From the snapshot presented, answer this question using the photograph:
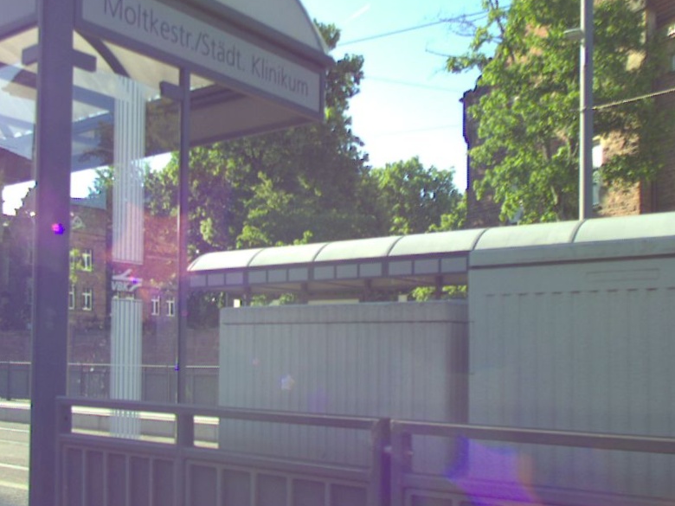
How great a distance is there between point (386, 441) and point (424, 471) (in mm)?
1067

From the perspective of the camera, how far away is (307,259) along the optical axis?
47.0 ft

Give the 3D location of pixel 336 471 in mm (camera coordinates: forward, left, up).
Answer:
(11243, 31, -2784)

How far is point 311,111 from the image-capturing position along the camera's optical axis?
463cm

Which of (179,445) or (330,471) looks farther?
(179,445)

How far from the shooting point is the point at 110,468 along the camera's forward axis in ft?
36.0

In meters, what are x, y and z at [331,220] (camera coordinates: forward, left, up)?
(38.49, 0.37, 1.38)

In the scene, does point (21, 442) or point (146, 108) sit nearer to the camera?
point (146, 108)

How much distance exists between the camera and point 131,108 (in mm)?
3427

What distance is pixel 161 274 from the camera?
35.6 m

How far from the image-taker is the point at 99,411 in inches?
708

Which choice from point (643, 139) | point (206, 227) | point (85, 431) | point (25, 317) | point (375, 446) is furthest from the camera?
point (206, 227)

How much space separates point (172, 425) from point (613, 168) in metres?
19.0

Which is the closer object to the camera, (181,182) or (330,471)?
(181,182)

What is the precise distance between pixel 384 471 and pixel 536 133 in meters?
19.0

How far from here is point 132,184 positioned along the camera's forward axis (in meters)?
3.40

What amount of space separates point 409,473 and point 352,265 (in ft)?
11.3

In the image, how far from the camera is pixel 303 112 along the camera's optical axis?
467 centimetres

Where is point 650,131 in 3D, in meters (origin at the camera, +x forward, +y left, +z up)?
(27.13, -8.93, 3.35)

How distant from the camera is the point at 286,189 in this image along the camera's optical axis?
4486 cm

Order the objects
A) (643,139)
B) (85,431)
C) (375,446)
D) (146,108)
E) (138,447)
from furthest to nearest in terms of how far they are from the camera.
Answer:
(643,139) → (85,431) → (138,447) → (375,446) → (146,108)

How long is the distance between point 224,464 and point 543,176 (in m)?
18.5

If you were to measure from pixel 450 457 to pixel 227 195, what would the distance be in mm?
32952
